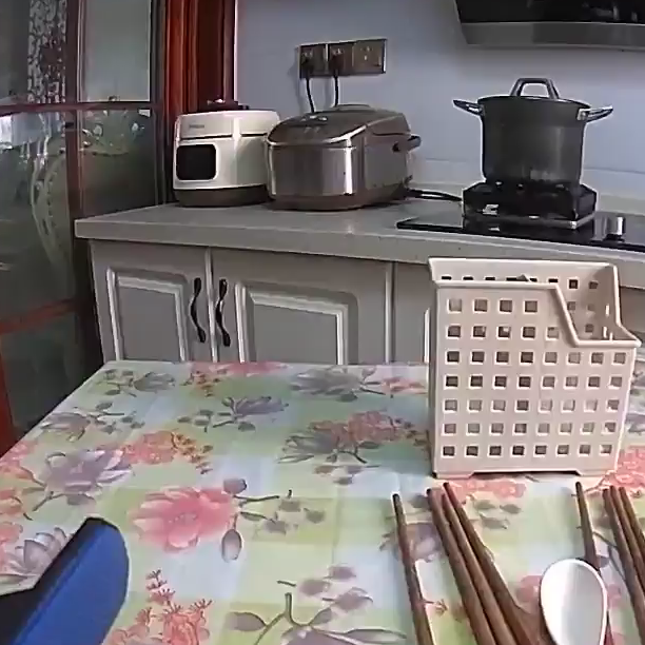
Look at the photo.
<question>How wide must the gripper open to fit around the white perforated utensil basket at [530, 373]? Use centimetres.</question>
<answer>Around 14.5 cm, I'd say.</answer>
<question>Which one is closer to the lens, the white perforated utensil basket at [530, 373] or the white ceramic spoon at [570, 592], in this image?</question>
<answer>Closer: the white ceramic spoon</answer>
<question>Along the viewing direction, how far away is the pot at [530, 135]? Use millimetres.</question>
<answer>Estimated at 1070 mm.</answer>
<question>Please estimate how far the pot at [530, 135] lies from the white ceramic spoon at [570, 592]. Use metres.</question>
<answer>Roughly 0.906 m in a straight line.</answer>
